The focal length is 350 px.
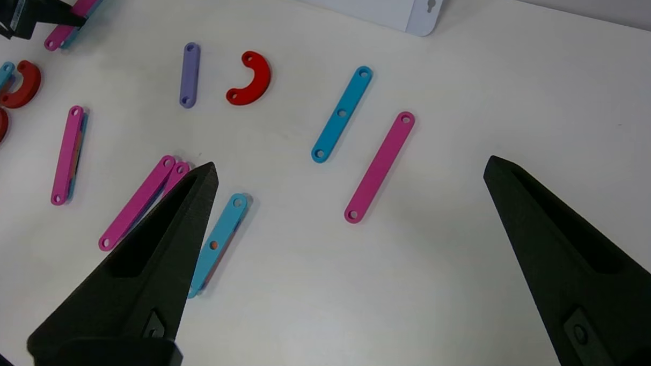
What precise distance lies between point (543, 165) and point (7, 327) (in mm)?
609

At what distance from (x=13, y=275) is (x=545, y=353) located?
0.57m

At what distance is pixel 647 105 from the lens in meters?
0.33

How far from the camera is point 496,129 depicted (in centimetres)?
34.8

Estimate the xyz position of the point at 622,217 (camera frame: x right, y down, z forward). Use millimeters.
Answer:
(263, 31, 307)

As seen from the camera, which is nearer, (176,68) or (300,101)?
(300,101)

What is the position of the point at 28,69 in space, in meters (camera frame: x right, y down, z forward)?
(-0.418, -0.159, 0.486)

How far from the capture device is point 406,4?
37.5 centimetres

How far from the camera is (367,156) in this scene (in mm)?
367

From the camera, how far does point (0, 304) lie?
0.41 metres

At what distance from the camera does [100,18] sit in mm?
493

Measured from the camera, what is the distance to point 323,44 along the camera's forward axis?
16.16 inches

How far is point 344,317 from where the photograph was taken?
330 mm

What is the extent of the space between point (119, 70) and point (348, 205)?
14.20 inches

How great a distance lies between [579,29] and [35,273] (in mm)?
662

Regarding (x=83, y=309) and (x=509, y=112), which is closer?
(x=83, y=309)

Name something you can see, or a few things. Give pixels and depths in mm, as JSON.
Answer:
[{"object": "card", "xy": [375, 4], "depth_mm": 389}, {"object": "paired pink strips", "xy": [139, 202], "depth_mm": 396}]

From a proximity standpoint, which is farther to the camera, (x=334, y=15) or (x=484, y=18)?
(x=334, y=15)
